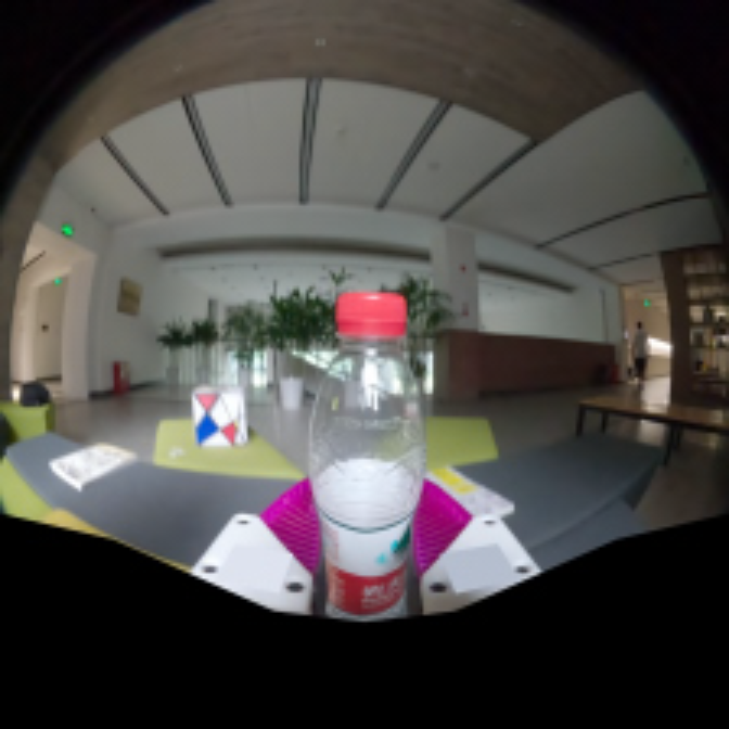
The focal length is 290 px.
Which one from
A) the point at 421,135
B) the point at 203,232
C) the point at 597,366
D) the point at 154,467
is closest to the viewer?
the point at 154,467

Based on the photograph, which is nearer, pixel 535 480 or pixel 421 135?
pixel 535 480

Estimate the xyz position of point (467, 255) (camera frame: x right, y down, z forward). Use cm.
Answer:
(176.5, -187.2, 446.8)

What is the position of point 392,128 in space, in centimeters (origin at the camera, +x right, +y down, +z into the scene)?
(28.3, -245.3, 218.6)

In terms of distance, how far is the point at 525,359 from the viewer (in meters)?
5.143

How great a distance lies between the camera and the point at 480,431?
4.157ft

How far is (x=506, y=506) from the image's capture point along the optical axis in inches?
21.12

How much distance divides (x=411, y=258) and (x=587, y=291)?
622.9 centimetres

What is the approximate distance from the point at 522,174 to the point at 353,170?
222.9 cm

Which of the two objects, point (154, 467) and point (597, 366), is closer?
point (154, 467)

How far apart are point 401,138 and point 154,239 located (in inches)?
192.34

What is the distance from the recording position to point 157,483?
57.0cm

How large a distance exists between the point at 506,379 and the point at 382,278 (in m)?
4.426

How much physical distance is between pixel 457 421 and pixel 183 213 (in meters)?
4.902

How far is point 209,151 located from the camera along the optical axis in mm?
2183

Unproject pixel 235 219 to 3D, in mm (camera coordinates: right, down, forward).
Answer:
(-2214, -2467, 4065)

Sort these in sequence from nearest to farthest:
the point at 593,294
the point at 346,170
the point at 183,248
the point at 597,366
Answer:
the point at 346,170, the point at 183,248, the point at 597,366, the point at 593,294

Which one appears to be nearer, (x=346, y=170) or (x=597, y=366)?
(x=346, y=170)

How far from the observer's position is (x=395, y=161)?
2.803 meters

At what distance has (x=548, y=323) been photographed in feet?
27.630

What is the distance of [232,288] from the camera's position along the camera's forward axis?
8.223 metres

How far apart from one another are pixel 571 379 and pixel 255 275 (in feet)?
28.332

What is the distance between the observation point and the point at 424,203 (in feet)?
12.610
